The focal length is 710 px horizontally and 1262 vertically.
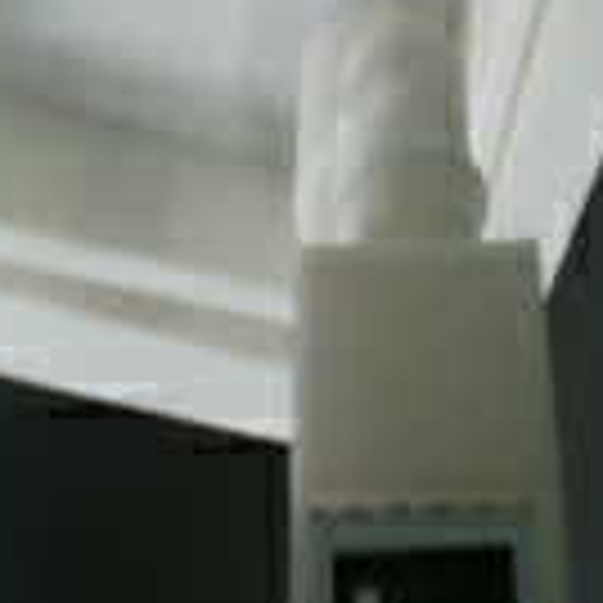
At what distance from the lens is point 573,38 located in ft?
0.440

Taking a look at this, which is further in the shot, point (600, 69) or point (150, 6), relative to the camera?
point (150, 6)

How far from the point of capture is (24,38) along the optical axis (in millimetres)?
173

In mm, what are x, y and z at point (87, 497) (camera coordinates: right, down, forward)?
(-75, 39, 262)

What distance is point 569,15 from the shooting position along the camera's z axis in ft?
0.434

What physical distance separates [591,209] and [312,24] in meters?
0.084

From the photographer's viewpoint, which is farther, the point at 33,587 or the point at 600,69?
the point at 33,587

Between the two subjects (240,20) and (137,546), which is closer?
(240,20)

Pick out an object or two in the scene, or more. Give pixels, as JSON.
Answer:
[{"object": "leg", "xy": [411, 384]}]

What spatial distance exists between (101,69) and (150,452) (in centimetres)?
9.4

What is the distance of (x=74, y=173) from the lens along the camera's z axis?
177 millimetres

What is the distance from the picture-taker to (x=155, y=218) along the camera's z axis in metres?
0.176

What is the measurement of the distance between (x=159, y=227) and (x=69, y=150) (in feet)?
0.079

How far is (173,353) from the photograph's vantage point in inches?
7.00

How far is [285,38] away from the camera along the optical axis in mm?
167

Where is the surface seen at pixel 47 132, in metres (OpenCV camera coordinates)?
(-0.060, -0.023, 0.179)

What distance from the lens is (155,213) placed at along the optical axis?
17.6 centimetres

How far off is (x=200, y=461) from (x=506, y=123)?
138 millimetres
